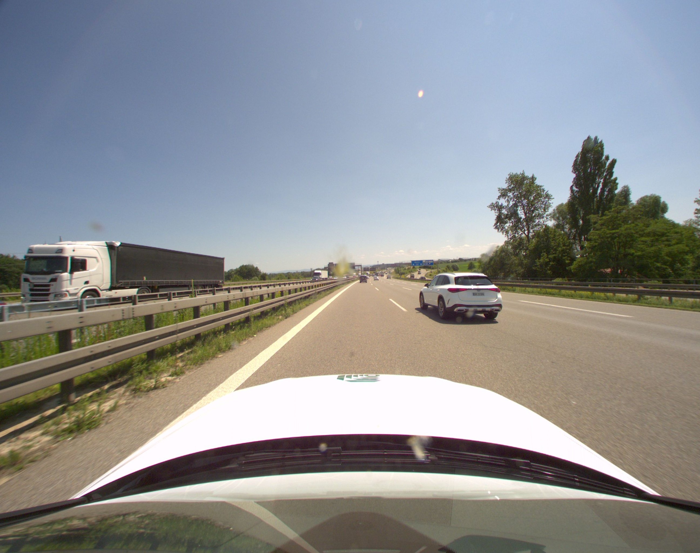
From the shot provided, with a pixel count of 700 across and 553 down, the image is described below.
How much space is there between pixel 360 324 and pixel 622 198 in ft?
247

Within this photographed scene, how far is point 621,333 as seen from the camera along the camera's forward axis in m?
6.82

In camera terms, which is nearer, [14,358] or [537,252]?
[14,358]

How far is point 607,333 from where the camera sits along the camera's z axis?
22.0 feet

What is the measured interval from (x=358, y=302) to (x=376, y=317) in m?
5.92

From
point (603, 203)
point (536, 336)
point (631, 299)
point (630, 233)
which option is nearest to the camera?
point (536, 336)

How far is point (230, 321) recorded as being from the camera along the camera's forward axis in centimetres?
659

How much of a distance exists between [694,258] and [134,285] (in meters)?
52.6

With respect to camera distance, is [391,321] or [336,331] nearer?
[336,331]

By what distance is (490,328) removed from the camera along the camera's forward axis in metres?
7.54

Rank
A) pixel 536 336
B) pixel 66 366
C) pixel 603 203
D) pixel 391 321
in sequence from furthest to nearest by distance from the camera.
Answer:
pixel 603 203 → pixel 391 321 → pixel 536 336 → pixel 66 366

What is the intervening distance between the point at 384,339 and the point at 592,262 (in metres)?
43.8

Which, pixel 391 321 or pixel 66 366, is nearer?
pixel 66 366

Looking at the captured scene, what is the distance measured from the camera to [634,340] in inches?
238

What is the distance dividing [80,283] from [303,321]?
15.7 meters

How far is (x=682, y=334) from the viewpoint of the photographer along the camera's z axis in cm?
659

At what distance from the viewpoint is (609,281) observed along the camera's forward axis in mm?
33081

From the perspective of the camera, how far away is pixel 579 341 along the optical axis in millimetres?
5989

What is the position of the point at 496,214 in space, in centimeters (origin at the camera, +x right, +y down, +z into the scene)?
(3809, -1597, 7042)

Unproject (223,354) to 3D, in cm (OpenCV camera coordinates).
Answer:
(-261, 156, 519)

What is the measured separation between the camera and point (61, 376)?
112 inches

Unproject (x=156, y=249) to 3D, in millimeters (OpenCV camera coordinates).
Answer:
(-15390, -1944, 20280)

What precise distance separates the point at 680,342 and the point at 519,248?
68.2 meters
